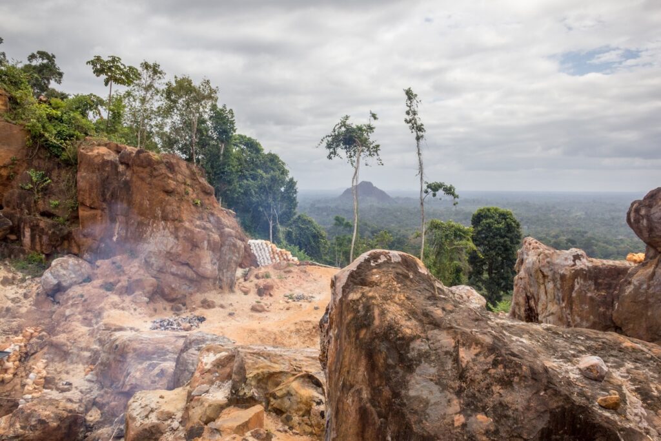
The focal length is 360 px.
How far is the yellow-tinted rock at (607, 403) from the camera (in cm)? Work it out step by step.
Edge pixels: (597, 402), (621, 400)
Actual span ≈ 18.1 cm
Apparent span = √((621 - 597)² + (402 - 400)²) = 24 px
Depth = focal length · actual span / apparent span = 360 · 18.1 / 24 = 271.5 cm
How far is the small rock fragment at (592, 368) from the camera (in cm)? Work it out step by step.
Edge pixels: (577, 367), (607, 367)
Actual span ≈ 24.5 cm
Apparent span = 607 - 577 = 30 px
Depth = focal length · actual span / apparent span = 360 · 24.5 / 30 = 294.0 cm
